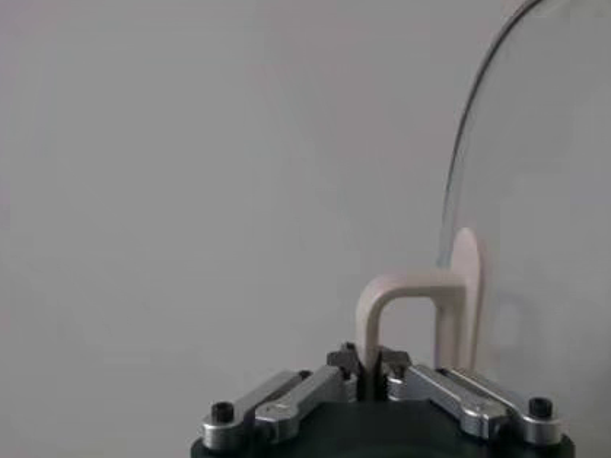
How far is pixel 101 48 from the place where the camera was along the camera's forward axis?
656 millimetres

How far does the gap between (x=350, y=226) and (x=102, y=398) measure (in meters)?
0.489

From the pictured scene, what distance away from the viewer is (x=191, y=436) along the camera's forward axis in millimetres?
766

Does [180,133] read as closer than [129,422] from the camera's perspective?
Yes

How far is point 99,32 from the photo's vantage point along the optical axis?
2.135 ft

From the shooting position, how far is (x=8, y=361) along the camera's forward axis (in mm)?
798

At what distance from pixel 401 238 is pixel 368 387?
0.436 meters

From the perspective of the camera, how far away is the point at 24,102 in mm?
693

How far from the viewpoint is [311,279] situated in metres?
0.673

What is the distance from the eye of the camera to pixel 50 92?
68.3 centimetres

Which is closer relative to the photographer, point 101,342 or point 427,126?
point 427,126

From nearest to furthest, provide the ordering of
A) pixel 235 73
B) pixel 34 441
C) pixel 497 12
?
pixel 497 12
pixel 235 73
pixel 34 441

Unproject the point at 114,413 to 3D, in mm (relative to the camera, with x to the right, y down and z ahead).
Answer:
(-305, 296, 780)

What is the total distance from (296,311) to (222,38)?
1.237ft

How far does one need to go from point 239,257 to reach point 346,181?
0.610 feet

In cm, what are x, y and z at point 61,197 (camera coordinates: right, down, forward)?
(-34.9, -4.4, 71.7)

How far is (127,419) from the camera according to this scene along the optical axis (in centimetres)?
77.8

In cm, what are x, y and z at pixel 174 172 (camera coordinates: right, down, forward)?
(-17.9, -7.7, 67.8)

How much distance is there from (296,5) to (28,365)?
68.3cm

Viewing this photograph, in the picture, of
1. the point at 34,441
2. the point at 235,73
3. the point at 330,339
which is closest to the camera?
the point at 235,73

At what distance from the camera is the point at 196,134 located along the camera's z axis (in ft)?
2.166

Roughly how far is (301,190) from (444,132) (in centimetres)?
20.0

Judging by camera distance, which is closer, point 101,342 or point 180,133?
point 180,133
